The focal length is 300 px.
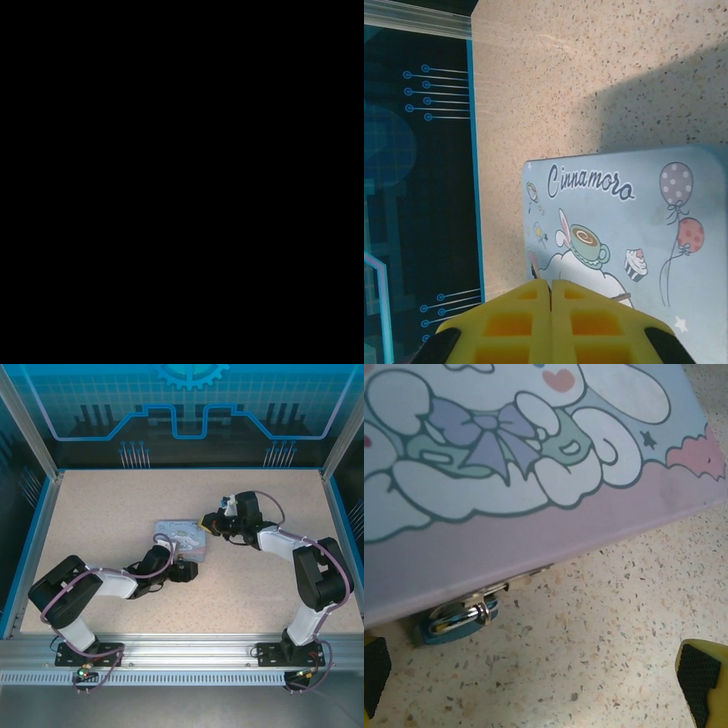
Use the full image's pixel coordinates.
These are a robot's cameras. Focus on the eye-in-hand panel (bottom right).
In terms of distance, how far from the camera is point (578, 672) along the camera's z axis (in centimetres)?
13.4

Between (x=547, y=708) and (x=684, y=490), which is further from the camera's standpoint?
(x=547, y=708)

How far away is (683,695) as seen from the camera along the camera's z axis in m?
0.164

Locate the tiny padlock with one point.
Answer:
(459, 618)

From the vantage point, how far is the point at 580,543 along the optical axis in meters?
0.058

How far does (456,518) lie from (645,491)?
0.048 metres

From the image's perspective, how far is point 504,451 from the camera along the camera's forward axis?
0.054 metres

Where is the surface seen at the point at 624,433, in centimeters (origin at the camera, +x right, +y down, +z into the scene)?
(2.0, -2.8, 7.5)

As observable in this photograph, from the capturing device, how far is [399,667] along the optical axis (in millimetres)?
98

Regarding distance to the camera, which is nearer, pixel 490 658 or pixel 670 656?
pixel 490 658

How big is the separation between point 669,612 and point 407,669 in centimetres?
14.4

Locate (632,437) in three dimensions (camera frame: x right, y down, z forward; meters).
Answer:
(0.022, -0.028, 0.077)

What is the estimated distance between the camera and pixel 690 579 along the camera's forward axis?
0.198 meters

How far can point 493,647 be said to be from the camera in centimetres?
11.7

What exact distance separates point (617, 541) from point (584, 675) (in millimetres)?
91

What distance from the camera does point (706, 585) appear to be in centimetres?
20.6

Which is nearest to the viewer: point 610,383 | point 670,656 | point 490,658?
point 610,383
